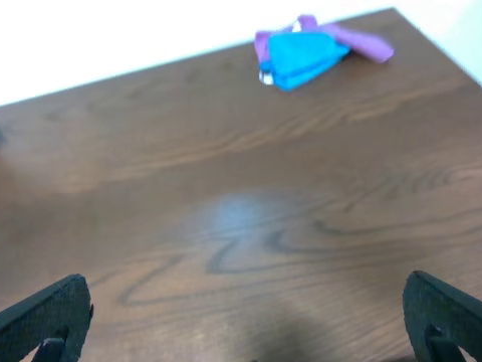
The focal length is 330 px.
[request] Give the horizontal direction the purple cloth at (368, 44) has to move in to be centred in the image.
[a] left
[b] right
[reply] a
[request] Would a 9 cm gap between the fingers be wide enough for the blue cloth at (305, 53)?
[a] No
[b] Yes
[reply] a
